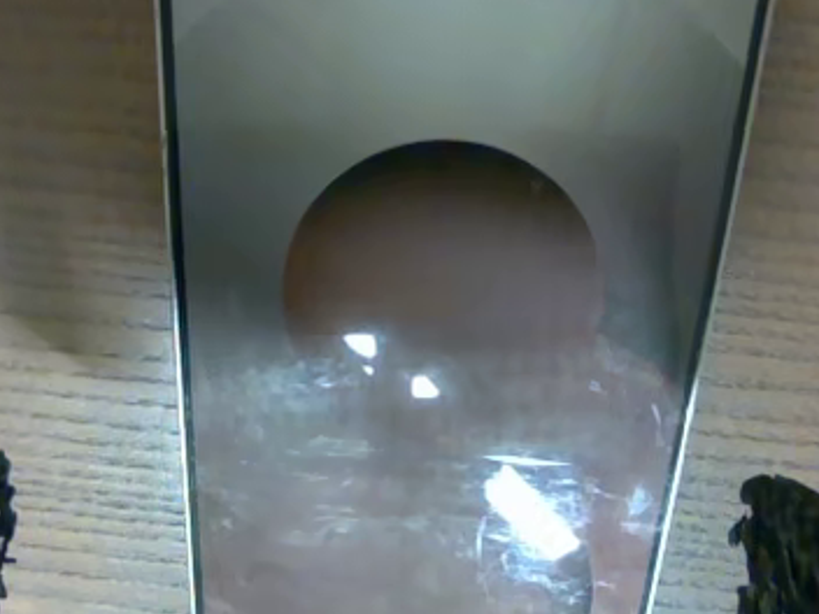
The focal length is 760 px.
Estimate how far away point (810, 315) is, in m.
0.120
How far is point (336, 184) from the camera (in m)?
0.104
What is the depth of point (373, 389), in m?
0.115
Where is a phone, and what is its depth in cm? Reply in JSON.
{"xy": [461, 75], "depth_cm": 9.9}
